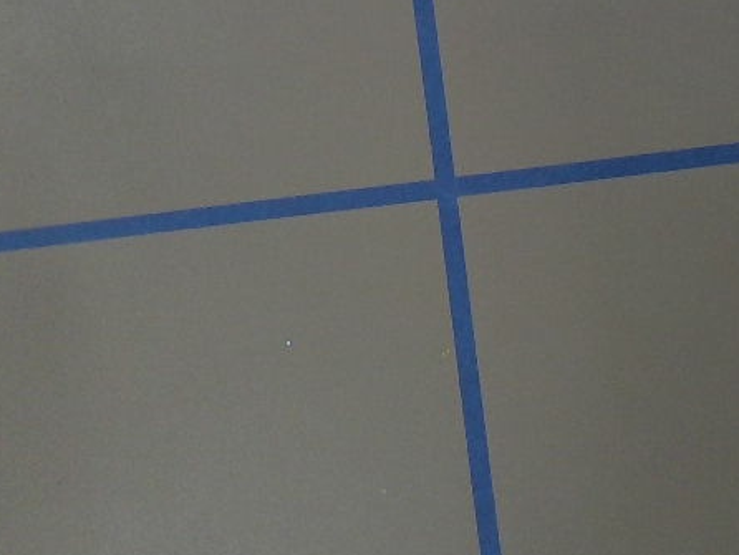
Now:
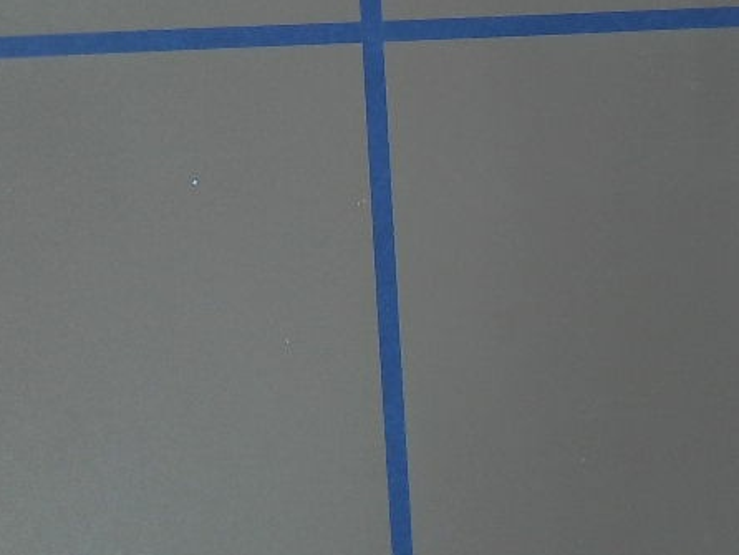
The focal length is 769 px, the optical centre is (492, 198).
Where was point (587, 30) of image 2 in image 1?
[654, 170]
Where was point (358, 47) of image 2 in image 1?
[433, 203]
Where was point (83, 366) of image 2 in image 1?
[197, 523]
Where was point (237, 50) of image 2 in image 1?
[321, 215]
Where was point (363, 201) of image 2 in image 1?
[448, 351]
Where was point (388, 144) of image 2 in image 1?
[468, 295]
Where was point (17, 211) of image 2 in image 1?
[130, 380]
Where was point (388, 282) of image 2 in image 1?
[476, 428]
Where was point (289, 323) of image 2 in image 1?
[384, 473]
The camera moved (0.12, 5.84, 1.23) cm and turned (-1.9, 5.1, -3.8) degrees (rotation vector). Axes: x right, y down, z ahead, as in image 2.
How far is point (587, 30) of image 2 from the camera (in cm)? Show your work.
In image 1: (654, 170)
Lens distortion: small
With the camera's turn undone = (654, 170) rotated by (1.9, -5.1, 3.8) degrees = (586, 153)
Shift in y = 153 - 30 = 123 px
Pixels from centre = 153 - 198 = -45 px
Depth = (focal length * move down - pixels from centre * move ahead) / shift = (769 * 5.84 - (-45) * 1.23) / 123 = (4490.96 - (-55.35)) / 123 = 4546.31 / 123 = 37.0 cm
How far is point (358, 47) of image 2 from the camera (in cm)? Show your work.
In image 1: (433, 203)
Lens distortion: small
With the camera's turn undone = (433, 203) rotated by (1.9, -5.1, 3.8) degrees = (364, 171)
Shift in y = 171 - 47 = 124 px
Pixels from centre = 171 - 198 = -27 px
Depth = (focal length * move down - pixels from centre * move ahead) / shift = (769 * 5.84 - (-27) * 1.23) / 124 = (4490.96 - (-33.21)) / 124 = 4524.17 / 124 = 36.5 cm
